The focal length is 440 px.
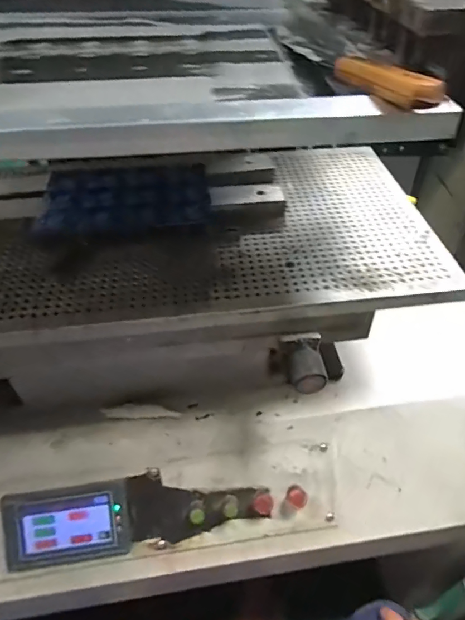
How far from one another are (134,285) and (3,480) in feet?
0.964

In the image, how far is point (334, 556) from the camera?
0.573m

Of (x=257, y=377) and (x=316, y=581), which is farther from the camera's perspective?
(x=316, y=581)

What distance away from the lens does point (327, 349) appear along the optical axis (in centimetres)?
58.7

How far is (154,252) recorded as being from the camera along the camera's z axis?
474mm

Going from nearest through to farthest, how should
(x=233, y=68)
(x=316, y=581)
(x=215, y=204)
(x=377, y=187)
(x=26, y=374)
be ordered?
1. (x=233, y=68)
2. (x=26, y=374)
3. (x=215, y=204)
4. (x=377, y=187)
5. (x=316, y=581)

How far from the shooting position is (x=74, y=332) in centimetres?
40.6

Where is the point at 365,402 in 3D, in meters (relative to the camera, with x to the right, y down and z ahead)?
(0.174, 0.120, 0.567)

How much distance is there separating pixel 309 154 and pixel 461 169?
75.3cm

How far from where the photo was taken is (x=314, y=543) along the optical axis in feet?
1.829

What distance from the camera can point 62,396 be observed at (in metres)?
0.560

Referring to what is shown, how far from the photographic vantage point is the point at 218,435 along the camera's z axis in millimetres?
551

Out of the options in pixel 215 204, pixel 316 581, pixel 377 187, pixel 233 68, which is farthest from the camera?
pixel 316 581

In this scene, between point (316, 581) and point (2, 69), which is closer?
point (2, 69)

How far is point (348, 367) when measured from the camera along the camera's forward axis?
1.991 feet

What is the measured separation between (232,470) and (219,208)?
1.044 ft

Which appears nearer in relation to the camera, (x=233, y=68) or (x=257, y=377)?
(x=233, y=68)

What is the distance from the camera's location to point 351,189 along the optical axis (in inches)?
22.51

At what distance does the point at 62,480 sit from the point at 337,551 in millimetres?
354

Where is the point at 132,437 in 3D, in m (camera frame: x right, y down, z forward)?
(-0.122, 0.156, 0.552)

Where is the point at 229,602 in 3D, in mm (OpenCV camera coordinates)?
(-4, 560, 859)

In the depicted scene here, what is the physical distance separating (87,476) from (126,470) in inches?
1.78

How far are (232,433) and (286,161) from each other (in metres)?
0.380
